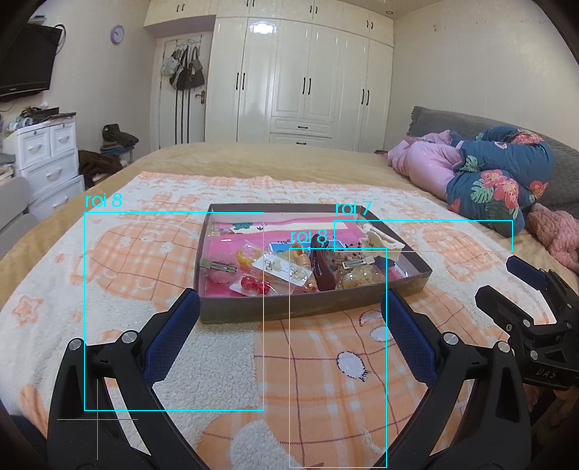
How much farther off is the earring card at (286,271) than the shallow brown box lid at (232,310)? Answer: About 0.054 meters.
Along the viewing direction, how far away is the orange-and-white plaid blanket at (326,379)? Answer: About 0.158 meters.
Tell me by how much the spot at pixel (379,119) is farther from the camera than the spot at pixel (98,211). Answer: About 2.231 meters.
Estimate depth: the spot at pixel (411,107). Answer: About 2.090 meters.
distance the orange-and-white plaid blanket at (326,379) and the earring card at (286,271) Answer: About 0.130 meters.
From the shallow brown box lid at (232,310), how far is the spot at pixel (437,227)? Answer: About 0.523 meters.
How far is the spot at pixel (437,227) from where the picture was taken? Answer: About 0.479 meters.
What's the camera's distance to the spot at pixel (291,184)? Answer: About 0.620 meters.
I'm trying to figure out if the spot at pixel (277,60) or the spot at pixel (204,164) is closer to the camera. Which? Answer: The spot at pixel (204,164).
